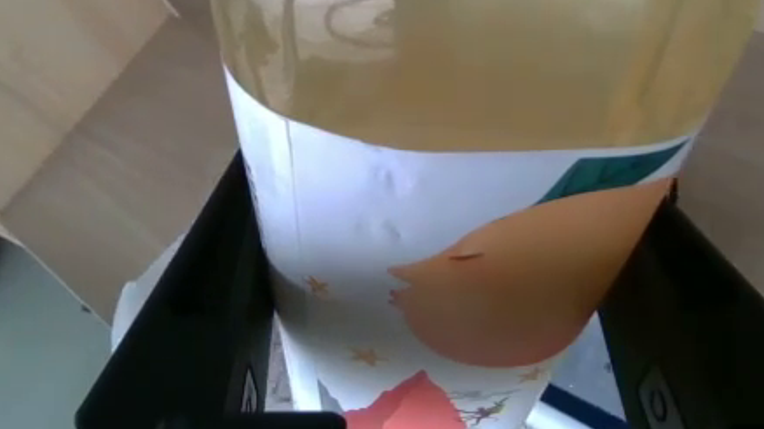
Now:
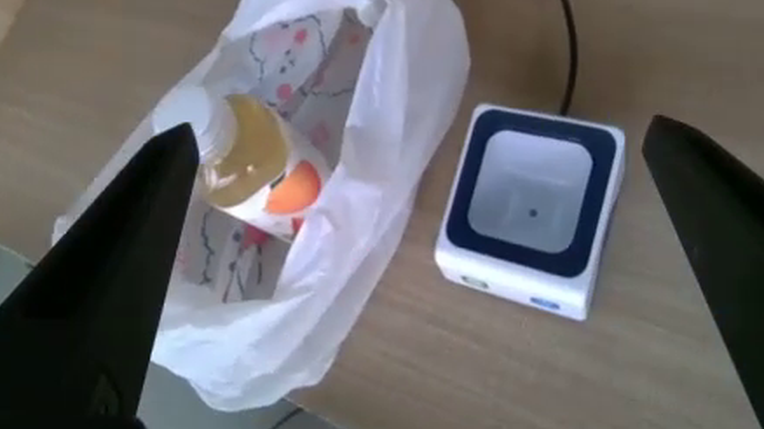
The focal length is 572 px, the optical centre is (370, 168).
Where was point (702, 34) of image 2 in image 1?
out of view
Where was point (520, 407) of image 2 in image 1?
out of view
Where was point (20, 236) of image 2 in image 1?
[82, 277]
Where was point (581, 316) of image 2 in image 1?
out of view
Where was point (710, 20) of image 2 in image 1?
out of view
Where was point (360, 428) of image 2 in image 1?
out of view
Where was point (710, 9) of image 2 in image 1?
out of view
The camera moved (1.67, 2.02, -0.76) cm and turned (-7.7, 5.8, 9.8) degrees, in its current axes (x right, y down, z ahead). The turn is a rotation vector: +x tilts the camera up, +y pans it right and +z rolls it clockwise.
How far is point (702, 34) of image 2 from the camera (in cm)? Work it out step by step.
Same point in image 1: out of view, so can't triangulate
Depth ≈ 39.8 cm
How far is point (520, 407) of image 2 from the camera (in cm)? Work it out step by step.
Same point in image 1: out of view, so can't triangulate
Depth ≈ 35.4 cm
